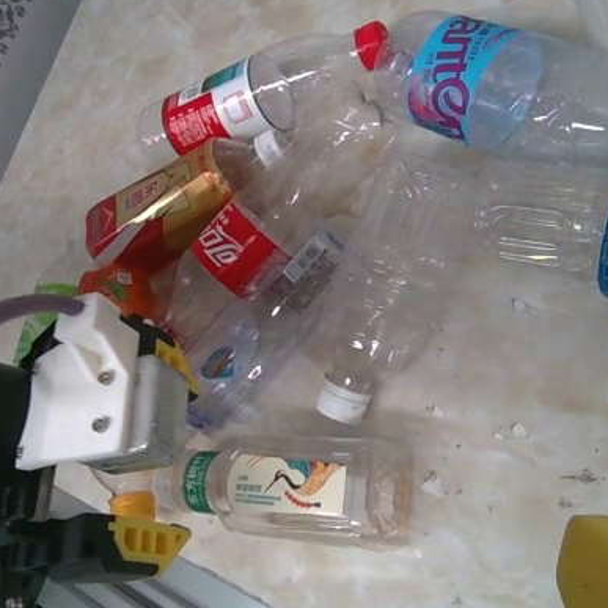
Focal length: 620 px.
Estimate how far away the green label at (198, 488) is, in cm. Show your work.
True size ≈ 3.5 cm
Opposite edges: (197, 511), (200, 453)
Size in pixels = √((200 − 197)² + (511 − 453)²) = 58 px
Distance from the camera = focal length × true size / size in pixels = 620 × 3.5 / 58 = 37.4 cm
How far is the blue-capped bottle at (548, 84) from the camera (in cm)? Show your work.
True size ≈ 6.6 cm
Opposite edges: (530, 159), (560, 40)
Size in pixels = √((560 − 530)² + (159 − 40)²) = 123 px
Distance from the camera = focal length × true size / size in pixels = 620 × 6.6 / 123 = 33.3 cm
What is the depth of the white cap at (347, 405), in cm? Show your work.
True size ≈ 2.9 cm
Opposite edges: (320, 396), (365, 412)
Size in pixels = √((365 − 320)² + (412 − 396)²) = 48 px
Distance from the camera = focal length × true size / size in pixels = 620 × 2.9 / 48 = 37.5 cm
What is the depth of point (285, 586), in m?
0.38
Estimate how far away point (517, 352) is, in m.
0.35
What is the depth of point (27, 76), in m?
0.85
